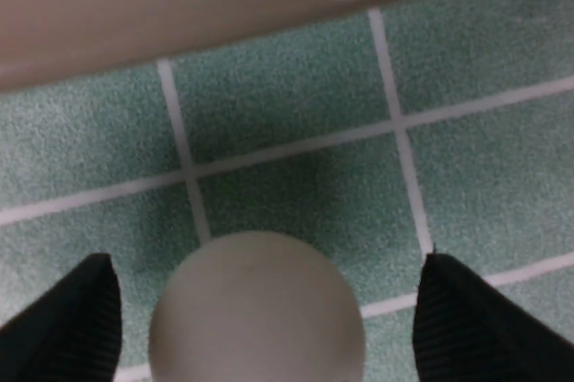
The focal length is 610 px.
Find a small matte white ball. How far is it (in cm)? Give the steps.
Position in the image: (258, 322)
Edge pixels: (156, 306), (357, 306)
Size in pixels = 357 − 156 = 201 px
Real size ≈ 3.5 cm
Distance from the camera = focal length × real size / size in pixels = 610 × 3.5 / 201 = 10.6 cm
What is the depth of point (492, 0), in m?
0.140
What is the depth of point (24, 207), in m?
0.130
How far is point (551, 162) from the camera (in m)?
0.142
